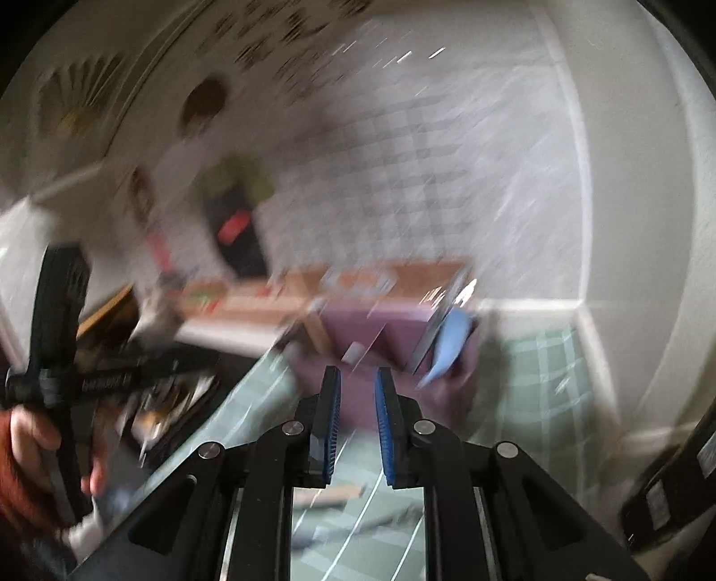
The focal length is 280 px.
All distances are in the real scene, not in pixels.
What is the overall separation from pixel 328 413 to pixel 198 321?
0.716 m

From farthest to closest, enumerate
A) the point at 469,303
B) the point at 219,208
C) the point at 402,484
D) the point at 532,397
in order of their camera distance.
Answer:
the point at 219,208
the point at 469,303
the point at 532,397
the point at 402,484

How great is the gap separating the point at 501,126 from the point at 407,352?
0.259m

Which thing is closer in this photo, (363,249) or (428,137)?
(428,137)

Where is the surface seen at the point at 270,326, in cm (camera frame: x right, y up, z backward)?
(-16.9, -4.6, -51.8)

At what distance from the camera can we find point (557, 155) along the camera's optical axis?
0.652 feet

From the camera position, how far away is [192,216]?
487 millimetres

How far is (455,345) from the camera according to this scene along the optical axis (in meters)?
0.215

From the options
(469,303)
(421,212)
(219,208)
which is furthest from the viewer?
(219,208)

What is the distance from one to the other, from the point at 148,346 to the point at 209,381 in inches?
17.32

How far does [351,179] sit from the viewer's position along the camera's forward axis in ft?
1.045

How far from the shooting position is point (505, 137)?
0.712 ft

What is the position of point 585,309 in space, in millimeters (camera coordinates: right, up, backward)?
(274, -7, -245)

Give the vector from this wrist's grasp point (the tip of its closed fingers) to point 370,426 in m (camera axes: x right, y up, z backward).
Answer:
(0.012, -0.083, -0.120)

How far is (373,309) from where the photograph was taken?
27.8 cm

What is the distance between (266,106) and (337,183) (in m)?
0.165

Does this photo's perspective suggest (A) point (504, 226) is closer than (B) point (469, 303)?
Yes

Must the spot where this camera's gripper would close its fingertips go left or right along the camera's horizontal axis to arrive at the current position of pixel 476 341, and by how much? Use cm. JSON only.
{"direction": "right", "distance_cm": 9.2}

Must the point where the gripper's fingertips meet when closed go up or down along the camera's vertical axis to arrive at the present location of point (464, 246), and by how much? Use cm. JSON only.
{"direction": "up", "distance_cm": 10.3}

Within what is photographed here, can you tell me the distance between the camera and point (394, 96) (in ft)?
0.792

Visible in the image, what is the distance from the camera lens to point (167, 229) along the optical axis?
0.558m

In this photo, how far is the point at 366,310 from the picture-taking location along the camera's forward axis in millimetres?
280

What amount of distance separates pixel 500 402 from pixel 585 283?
0.177 meters

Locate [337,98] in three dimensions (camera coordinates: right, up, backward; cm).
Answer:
(-2.3, 24.8, -26.4)

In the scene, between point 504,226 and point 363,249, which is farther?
point 363,249

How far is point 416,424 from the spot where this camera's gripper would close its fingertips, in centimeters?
5.5

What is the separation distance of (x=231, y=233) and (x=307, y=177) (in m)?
0.208
